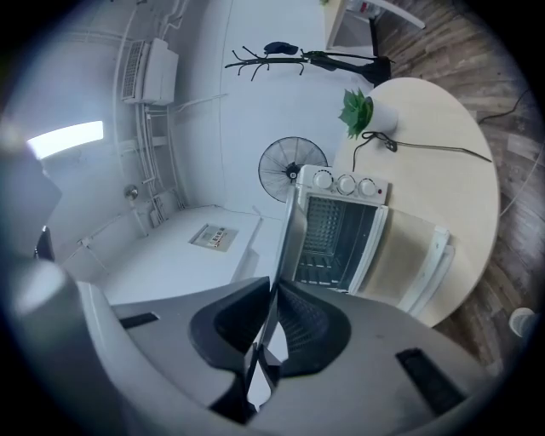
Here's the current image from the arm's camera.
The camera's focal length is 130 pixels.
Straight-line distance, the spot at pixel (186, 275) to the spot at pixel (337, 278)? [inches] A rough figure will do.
roughly 53 inches
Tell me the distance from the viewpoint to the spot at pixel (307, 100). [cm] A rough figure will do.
roughly 126 centimeters
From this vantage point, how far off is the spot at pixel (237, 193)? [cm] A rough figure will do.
roughly 205 centimeters
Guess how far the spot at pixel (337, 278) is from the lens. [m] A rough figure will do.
roughly 0.45 meters
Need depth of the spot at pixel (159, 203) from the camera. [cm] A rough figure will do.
roughly 172 centimeters
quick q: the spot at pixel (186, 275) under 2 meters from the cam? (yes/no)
yes
